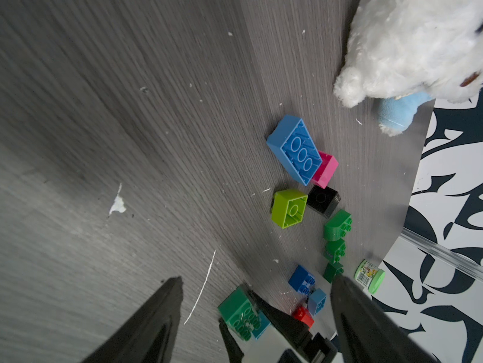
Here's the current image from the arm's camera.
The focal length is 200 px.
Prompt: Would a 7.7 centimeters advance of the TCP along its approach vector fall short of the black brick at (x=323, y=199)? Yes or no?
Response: yes

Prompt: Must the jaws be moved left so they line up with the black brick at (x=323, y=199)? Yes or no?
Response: no

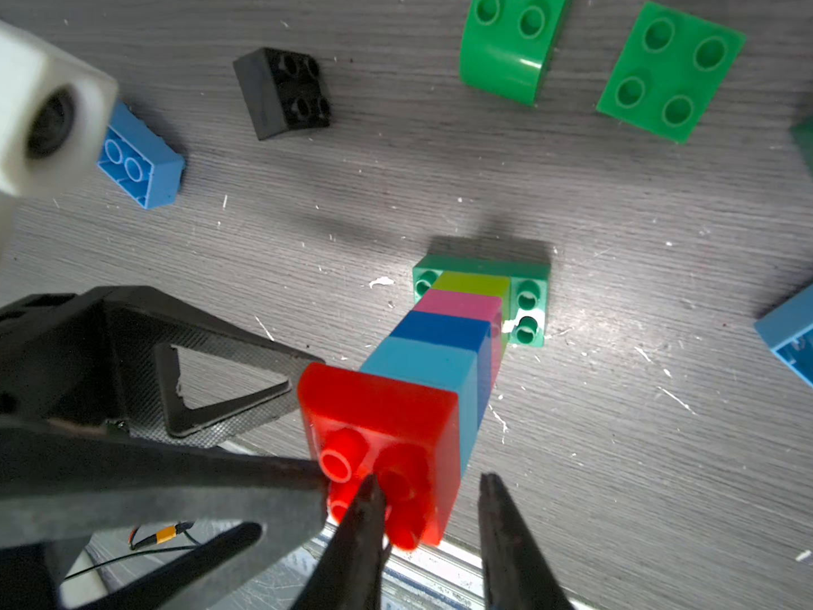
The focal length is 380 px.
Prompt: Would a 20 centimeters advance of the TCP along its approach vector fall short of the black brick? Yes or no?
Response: no

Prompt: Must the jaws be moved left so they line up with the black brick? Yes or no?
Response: yes

